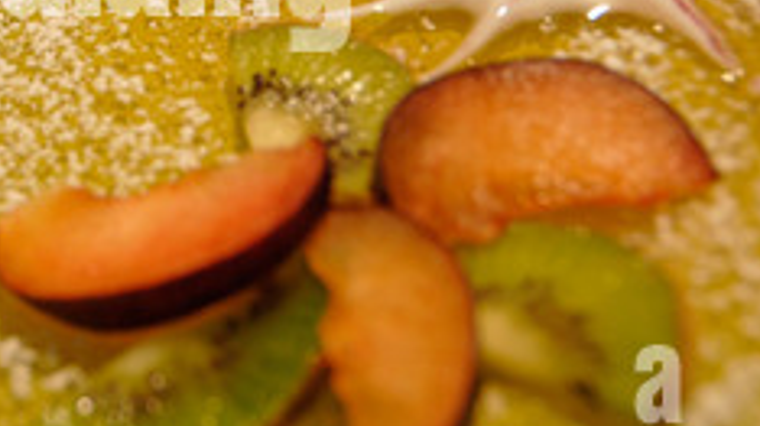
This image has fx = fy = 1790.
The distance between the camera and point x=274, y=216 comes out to 212 millimetres.
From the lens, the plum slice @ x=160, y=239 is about 214 millimetres away.
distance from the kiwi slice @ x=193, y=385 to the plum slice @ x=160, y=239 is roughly 18 millimetres
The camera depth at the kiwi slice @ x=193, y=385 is 210 millimetres.
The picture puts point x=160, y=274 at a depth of 210 millimetres.
